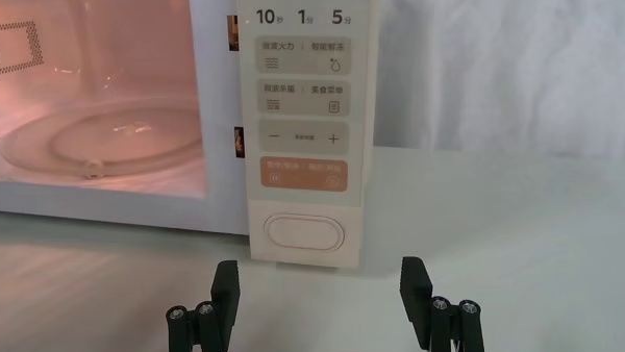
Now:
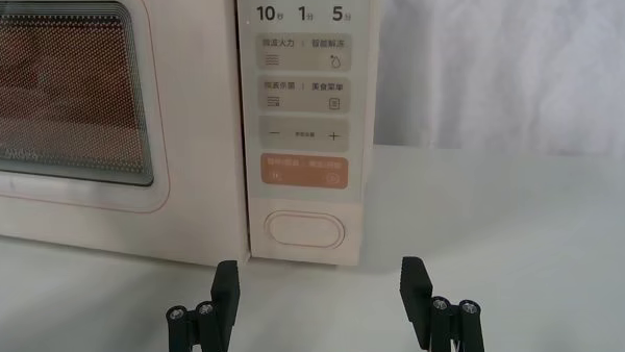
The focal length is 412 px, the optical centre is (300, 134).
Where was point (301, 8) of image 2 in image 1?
[301, 12]
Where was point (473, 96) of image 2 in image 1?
[472, 98]
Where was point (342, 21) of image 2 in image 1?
[341, 24]
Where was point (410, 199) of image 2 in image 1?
[410, 201]
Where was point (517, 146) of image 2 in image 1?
[516, 148]
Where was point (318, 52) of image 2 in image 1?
[317, 55]
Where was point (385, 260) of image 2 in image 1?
[385, 261]
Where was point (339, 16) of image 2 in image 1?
[338, 19]
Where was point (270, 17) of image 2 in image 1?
[269, 20]
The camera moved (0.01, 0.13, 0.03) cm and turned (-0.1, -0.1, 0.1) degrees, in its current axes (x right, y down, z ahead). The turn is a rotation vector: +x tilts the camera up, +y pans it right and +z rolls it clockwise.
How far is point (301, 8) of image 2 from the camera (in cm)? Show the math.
Match in image 1: (301, 12)
Lens distortion: small
With the camera's turn undone = (301, 12) rotated by (0.1, 0.1, -0.1) degrees = (302, 11)
Parallax in y = 11 - 8 = 3 px, too small to triangulate
Depth ≈ 23.8 cm
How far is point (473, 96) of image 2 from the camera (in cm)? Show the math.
Match in image 1: (472, 98)
Lens distortion: small
With the camera's turn undone = (472, 98) rotated by (0.1, 0.1, -0.1) degrees = (473, 97)
Parallax in y = 97 - 96 = 1 px, too small to triangulate
Depth ≈ 59.1 cm
